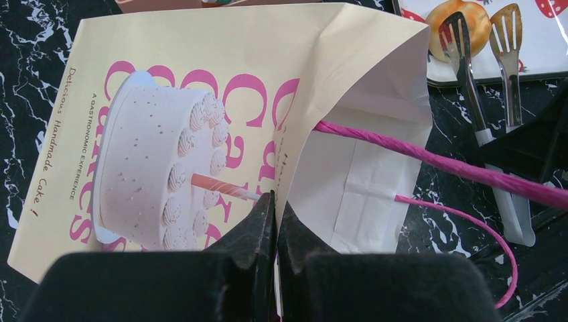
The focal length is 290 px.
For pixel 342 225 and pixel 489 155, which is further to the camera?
pixel 489 155

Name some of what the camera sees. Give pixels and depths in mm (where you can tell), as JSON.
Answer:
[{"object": "bun", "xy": [478, 17], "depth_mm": 360}, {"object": "paper bag", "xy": [201, 134]}]

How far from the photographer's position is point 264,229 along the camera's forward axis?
0.311ft

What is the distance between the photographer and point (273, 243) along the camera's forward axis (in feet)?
0.271

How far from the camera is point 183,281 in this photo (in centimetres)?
3.2

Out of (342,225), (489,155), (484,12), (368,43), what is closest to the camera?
(368,43)

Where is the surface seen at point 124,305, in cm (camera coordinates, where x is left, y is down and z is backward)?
(1.6, 1.5, -3.0)

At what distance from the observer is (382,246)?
9.37 inches

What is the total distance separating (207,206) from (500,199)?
0.349 meters

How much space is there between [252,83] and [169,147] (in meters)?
0.059

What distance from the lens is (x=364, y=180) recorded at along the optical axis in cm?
24.4

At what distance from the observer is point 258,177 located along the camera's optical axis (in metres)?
0.163

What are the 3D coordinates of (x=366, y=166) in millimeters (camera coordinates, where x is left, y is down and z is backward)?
(-73, 2, -244)

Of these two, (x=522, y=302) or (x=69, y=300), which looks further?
(x=522, y=302)

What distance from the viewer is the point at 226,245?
0.269ft

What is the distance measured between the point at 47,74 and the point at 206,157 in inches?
13.29

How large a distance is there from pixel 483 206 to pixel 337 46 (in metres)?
0.347

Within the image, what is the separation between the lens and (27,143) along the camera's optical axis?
34.1 centimetres
